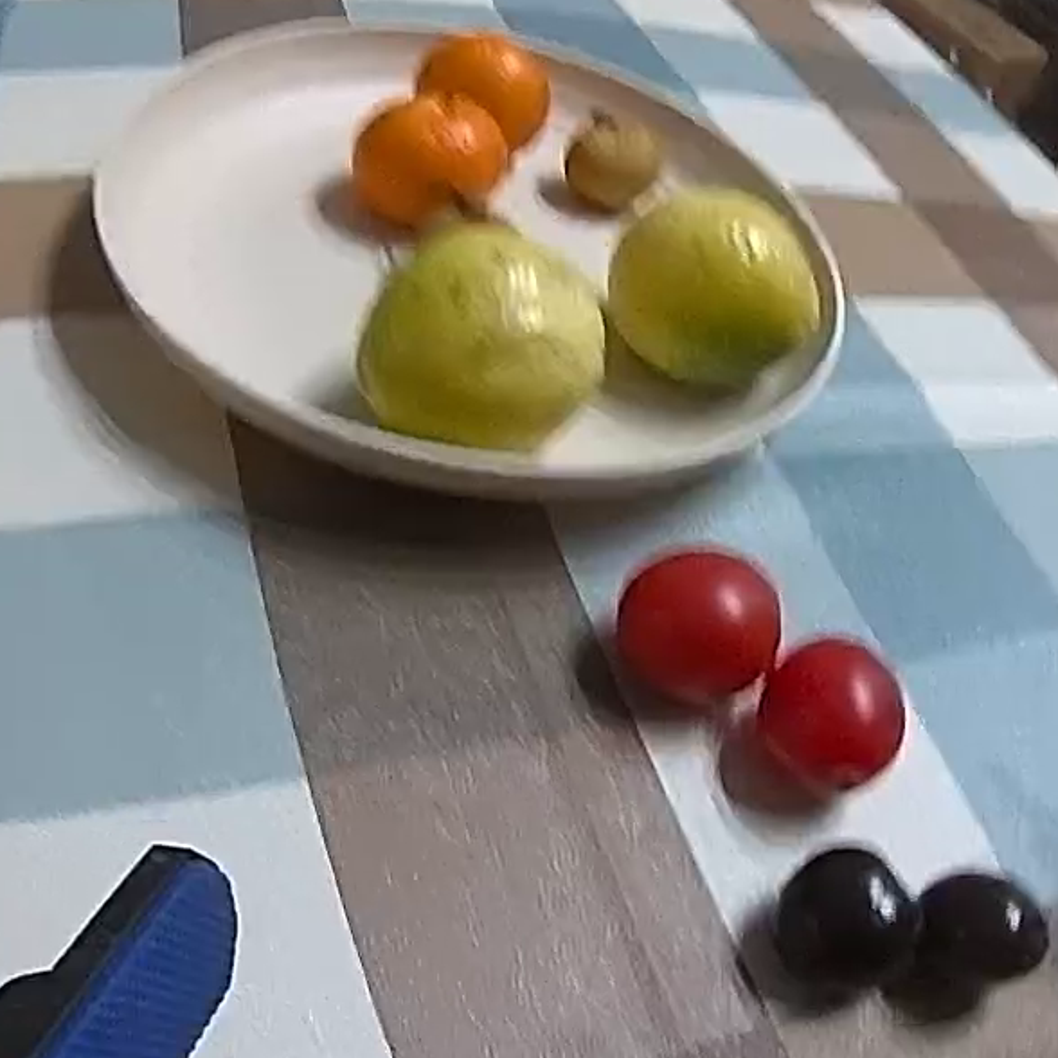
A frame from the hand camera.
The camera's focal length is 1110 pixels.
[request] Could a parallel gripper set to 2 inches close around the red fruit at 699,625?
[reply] yes
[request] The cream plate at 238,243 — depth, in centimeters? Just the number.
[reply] 25.9
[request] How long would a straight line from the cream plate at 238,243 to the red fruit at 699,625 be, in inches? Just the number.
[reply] 6.2
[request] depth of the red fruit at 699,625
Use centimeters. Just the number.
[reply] 20.4
